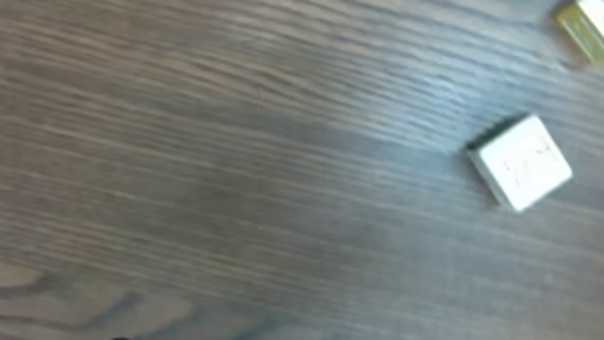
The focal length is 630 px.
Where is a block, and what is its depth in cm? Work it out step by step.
Location: (520, 162)
Opposite edges: (488, 184), (554, 144)
Span in the image = sqrt((554 - 488)^2 + (184 - 144)^2) = 77 px
True span: about 3.2 cm
Distance from the camera = focal length * true span / span in the image = 630 * 3.2 / 77 = 26.2 cm
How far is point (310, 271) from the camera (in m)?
0.286
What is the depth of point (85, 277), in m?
0.280
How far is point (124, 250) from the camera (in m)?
0.280
